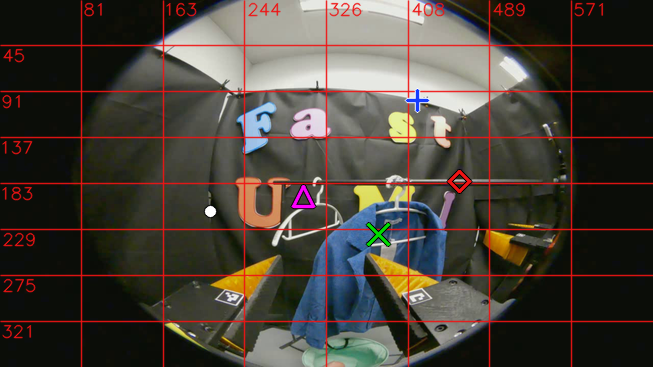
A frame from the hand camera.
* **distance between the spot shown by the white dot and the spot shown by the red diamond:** 103.8 cm
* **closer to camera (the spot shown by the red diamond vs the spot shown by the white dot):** the spot shown by the red diamond
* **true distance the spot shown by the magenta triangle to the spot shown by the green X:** 47.0 cm
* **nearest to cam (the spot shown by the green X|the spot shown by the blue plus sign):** the spot shown by the green X
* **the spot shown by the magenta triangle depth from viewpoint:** 75.5 cm
